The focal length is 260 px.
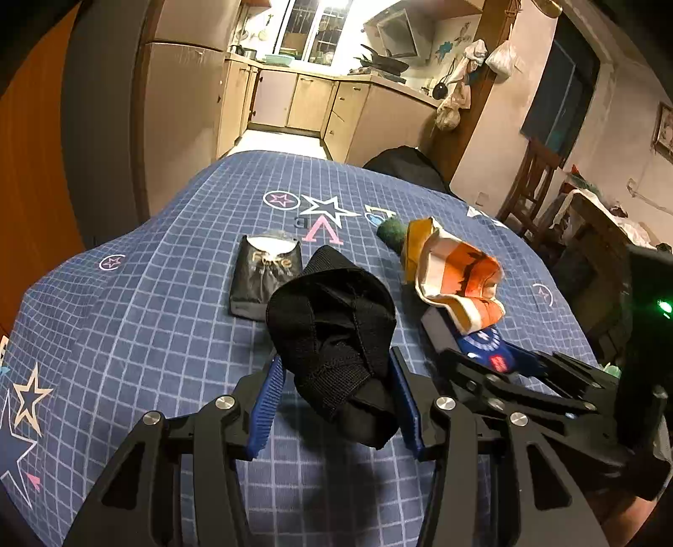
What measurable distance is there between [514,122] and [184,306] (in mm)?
1803

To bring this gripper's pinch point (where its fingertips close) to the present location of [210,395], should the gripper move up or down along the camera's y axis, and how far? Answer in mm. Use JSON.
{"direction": "down", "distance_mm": 25}

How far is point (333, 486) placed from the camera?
0.10 metres

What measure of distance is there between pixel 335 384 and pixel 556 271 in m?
2.03

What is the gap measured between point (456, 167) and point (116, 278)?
158.7 cm

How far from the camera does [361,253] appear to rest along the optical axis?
0.24 meters

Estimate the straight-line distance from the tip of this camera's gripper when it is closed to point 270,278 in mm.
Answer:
71

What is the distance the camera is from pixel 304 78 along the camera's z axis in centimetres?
215.2

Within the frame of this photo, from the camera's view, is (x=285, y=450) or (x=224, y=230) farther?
(x=224, y=230)

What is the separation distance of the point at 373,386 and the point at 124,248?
0.24 m

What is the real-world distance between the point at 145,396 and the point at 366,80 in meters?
1.70

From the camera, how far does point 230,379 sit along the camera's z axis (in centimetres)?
13.4

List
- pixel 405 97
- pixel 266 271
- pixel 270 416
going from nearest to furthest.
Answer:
pixel 270 416, pixel 266 271, pixel 405 97

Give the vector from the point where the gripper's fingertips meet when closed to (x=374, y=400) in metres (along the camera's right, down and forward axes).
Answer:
(0.015, 0.008, -0.037)

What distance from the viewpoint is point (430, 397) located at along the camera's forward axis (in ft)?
0.27

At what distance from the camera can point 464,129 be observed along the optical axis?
3.716ft

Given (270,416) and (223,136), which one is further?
(223,136)

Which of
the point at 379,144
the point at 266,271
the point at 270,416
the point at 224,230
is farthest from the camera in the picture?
the point at 379,144

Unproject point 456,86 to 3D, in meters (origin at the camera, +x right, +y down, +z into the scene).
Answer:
(0.695, -1.158, 1.021)

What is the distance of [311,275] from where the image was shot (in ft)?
0.35

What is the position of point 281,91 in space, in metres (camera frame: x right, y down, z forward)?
(-0.606, -2.210, 2.232)

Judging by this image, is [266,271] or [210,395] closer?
[210,395]

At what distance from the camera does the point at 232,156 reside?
0.37m

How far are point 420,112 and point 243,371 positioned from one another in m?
1.71

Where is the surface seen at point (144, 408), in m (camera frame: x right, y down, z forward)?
(-0.107, 0.068, 0.104)

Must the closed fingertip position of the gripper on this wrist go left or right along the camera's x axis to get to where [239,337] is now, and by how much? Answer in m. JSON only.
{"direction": "left", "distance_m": 0.060}

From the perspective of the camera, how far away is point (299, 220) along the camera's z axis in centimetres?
26.4
